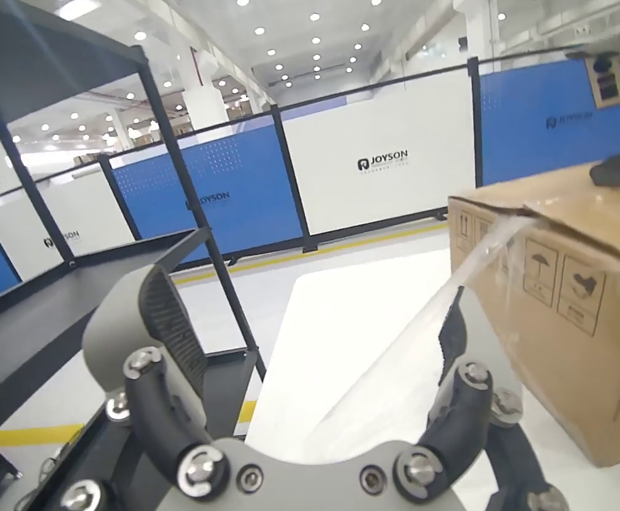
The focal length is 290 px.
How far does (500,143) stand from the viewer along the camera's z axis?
89.65 inches

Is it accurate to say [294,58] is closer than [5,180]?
No

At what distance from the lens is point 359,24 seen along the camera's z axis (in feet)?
15.629

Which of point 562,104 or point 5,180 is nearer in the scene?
point 562,104

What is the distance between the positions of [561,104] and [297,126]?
6.670 ft

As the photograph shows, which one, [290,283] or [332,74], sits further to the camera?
[332,74]

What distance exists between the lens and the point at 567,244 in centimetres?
18.9

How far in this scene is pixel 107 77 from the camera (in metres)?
0.540

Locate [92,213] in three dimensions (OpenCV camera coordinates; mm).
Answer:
(-1863, -366, 2472)

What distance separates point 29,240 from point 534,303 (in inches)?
141.42

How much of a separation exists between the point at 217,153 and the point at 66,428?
1988mm

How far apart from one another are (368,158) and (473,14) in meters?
3.505

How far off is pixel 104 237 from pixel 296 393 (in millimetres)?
2859

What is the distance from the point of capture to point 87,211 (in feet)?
8.103

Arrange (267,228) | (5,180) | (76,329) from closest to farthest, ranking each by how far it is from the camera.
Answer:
(76,329) → (267,228) → (5,180)

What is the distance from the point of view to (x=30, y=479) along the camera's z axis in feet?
3.057

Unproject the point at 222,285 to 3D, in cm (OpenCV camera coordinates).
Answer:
(-20.6, 7.0, 68.9)

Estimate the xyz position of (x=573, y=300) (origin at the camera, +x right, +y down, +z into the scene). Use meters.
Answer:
(0.182, 0.031, 0.191)

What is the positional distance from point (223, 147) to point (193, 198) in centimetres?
191.9

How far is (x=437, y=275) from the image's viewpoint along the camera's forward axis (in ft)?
1.660

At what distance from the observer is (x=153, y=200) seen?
244.5 cm

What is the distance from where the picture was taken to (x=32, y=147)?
4059 mm

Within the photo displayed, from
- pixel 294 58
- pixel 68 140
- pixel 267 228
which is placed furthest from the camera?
pixel 294 58
